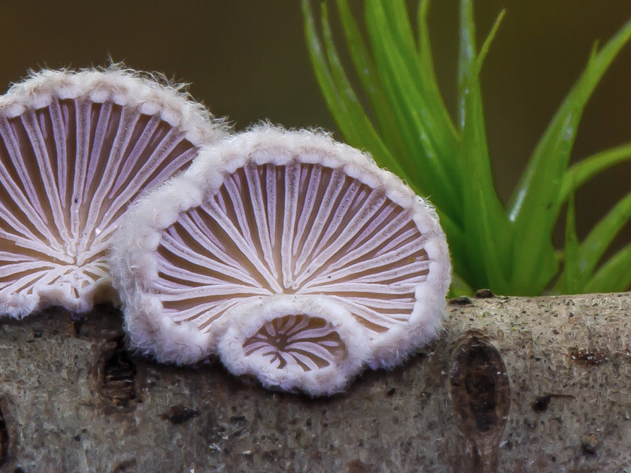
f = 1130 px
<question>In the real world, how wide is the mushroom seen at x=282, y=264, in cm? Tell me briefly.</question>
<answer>It's about 1.1 centimetres across.</answer>
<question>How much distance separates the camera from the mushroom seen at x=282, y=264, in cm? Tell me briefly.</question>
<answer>3.7 centimetres from the camera.</answer>
